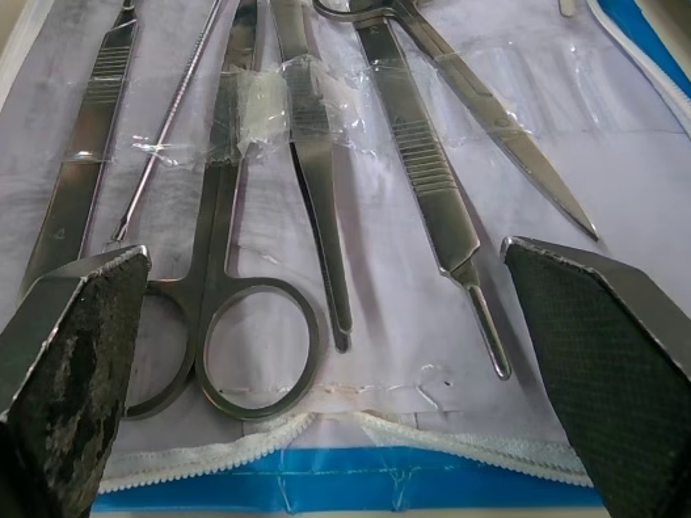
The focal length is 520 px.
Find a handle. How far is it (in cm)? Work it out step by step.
Location: (234, 289)
Opposite edges: (248, 419), (269, 278)
Size in pixels = sqrt((269 - 248)^2 + (419 - 278)^2) = 143 px
Physical size: about 2.6 cm
Depth = focal length * physical size / size in pixels = 520 * 2.6 / 143 = 9.5 cm
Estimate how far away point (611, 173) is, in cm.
10.5
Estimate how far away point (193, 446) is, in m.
0.085
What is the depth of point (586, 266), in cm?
7.5
